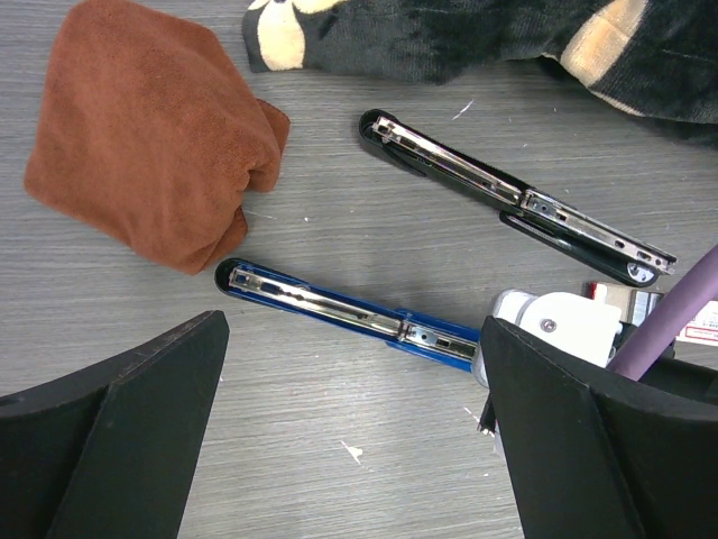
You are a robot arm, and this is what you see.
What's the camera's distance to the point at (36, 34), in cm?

31.6 centimetres

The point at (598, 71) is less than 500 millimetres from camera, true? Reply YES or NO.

YES

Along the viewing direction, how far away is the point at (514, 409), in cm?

11.9 centimetres

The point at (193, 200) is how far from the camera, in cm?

26.6 centimetres

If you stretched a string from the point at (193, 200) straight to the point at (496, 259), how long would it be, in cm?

24.0 centimetres

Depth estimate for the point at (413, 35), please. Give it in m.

0.275 metres

